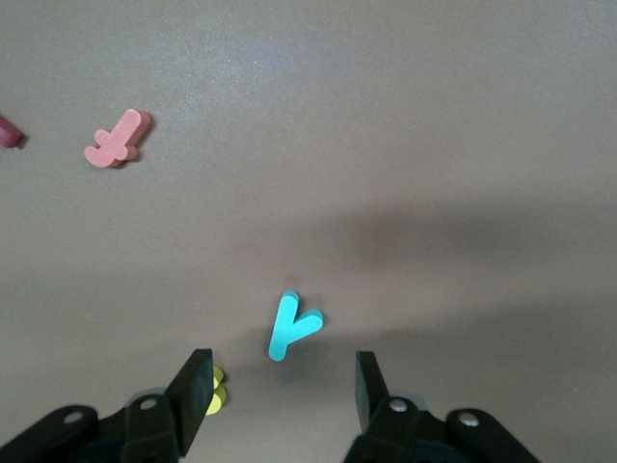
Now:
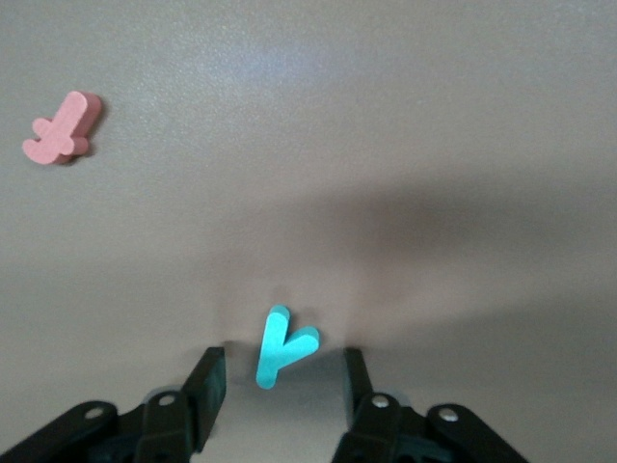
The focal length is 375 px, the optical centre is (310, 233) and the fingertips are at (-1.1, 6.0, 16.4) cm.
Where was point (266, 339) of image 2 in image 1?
[279, 318]
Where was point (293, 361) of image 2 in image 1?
[301, 337]
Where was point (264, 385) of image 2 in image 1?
[275, 357]
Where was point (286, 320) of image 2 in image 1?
[296, 303]
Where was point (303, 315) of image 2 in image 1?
[310, 300]
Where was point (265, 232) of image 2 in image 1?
[281, 229]
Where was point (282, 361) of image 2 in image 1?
[292, 337]
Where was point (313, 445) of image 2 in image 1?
[319, 410]
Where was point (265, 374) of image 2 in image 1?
[276, 348]
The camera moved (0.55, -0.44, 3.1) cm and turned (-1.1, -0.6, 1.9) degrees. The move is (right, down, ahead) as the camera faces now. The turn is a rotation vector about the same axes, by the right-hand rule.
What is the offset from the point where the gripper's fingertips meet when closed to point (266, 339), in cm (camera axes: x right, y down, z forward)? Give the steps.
Match in image 1: (279, 318)
Lens distortion: small
With the camera's turn undone = (279, 318) rotated by (1.1, 0.6, -1.9) degrees = (286, 311)
Shift in y = 311 - 339 = -28 px
Pixels from centre = 311 - 233 = 78 px
Depth = (focal length * move down - pixels from centre * move ahead) / shift = (375 * (-0.44) - 78 * 3.1) / (-28) = (-165 - 241.8) / (-28) = -406.8 / (-28) = 14.5 cm
Right of the camera = (x - centre x) * depth / focal length = (266 - 310) * 14.5 / 375 = -1.7 cm
Down from the camera = (y - centre y) * depth / focal length = (339 - 233) * 14.5 / 375 = 4.1 cm
Offset = (right, down, depth) - fingertips = (-1.7, 4.1, 14.5) - (-1.1, 6.0, 16.4) = (-0.6, -1.9, -1.9) cm
Would closing now pinch that exact spot? no
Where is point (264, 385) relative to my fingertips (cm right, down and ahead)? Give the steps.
Match in image 1: (275, 357)
Lens distortion: small
With the camera's turn undone = (275, 357) rotated by (1.1, 0.6, -1.9) degrees = (283, 350)
Shift in y = 350 - 385 = -35 px
Pixels from centre = 350 - 233 = 117 px
Depth = (focal length * move down - pixels from centre * move ahead) / shift = (375 * (-0.44) - 117 * 3.1) / (-35) = (-165 - 362.7) / (-35) = -527.7 / (-35) = 15.1 cm
Right of the camera = (x - centre x) * depth / focal length = (264 - 310) * 15.1 / 375 = -1.9 cm
Down from the camera = (y - centre y) * depth / focal length = (385 - 233) * 15.1 / 375 = 6.1 cm
Offset = (right, down, depth) - fingertips = (-1.9, 6.1, 15.1) - (-1.1, 6.0, 16.4) = (-0.8, 0.1, -1.3) cm
Would closing now pinch that exact spot? yes
